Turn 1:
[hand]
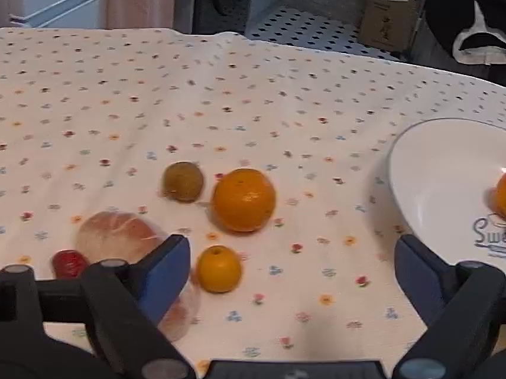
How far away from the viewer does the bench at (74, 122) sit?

0.328 metres

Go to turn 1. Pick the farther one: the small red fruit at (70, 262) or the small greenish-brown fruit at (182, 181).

The small greenish-brown fruit

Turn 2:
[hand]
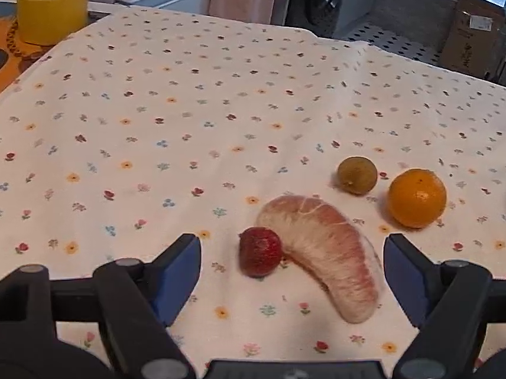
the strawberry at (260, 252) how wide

0.024 metres

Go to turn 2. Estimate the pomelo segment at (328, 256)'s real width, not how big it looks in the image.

0.037 metres

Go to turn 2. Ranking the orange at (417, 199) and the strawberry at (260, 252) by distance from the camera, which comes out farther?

The orange

